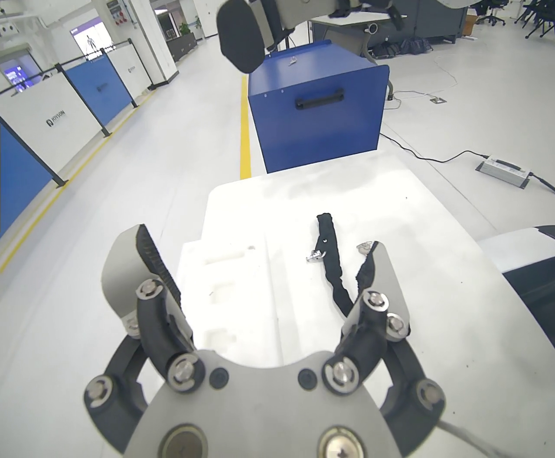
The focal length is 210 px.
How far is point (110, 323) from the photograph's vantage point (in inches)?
44.72

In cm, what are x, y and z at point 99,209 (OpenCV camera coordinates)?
(-163.4, -22.8, 198.2)

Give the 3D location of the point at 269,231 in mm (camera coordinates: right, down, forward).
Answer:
(8, -4, 527)

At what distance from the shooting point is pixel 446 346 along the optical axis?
29.3cm

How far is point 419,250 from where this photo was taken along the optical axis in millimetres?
405

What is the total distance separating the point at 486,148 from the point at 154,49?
20.752 feet

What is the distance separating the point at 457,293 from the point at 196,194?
1.758 metres

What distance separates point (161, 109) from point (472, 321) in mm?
4858

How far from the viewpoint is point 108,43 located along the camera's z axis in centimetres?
420.3

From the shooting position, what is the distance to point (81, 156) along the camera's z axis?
3021mm

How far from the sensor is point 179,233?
1.508m

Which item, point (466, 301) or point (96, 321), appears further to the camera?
point (96, 321)

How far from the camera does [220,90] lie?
363.8cm

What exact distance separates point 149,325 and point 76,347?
1.560 m

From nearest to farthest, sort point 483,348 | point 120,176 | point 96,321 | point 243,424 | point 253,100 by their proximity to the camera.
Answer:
point 243,424, point 483,348, point 253,100, point 96,321, point 120,176

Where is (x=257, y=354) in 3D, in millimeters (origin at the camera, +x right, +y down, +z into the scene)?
(-12, 185, 312)

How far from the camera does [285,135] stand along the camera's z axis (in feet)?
2.214

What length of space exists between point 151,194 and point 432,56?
443.2cm

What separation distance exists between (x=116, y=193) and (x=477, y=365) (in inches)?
105.86

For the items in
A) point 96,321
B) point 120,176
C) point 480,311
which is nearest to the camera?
point 480,311

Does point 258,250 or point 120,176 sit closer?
point 258,250

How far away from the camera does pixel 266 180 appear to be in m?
0.672

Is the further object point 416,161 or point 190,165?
point 190,165
